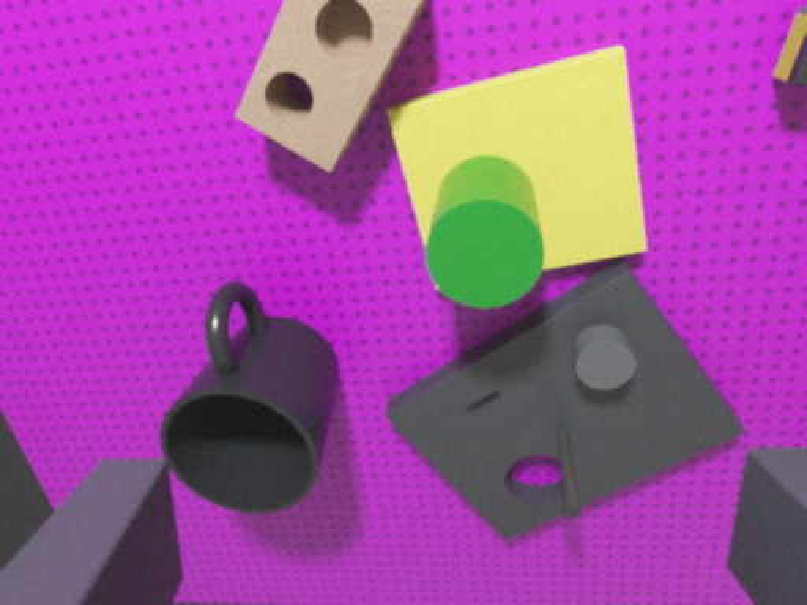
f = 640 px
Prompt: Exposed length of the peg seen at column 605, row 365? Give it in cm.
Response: approx. 1.5 cm

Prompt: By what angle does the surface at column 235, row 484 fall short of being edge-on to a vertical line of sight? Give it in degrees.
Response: approx. 3°

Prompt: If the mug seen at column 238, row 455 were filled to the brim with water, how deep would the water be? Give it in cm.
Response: approx. 6.9 cm

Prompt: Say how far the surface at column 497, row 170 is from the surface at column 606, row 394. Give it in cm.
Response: approx. 13.2 cm

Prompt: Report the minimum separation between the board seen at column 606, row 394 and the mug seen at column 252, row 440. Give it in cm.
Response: approx. 2.7 cm

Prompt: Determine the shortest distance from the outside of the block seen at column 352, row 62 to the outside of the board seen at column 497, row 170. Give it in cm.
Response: approx. 0.7 cm

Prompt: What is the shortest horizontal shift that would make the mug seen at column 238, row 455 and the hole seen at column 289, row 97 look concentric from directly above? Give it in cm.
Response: approx. 15.2 cm

